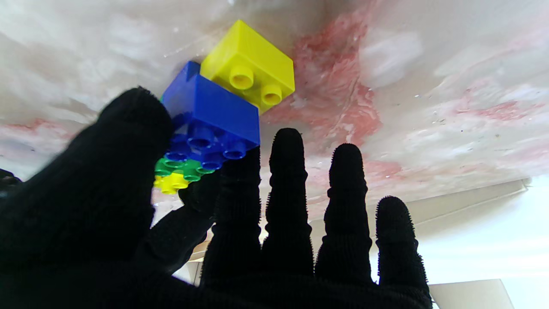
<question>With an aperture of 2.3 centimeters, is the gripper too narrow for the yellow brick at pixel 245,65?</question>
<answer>Yep.</answer>
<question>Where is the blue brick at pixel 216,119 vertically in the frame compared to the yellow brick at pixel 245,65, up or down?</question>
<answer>Down.</answer>
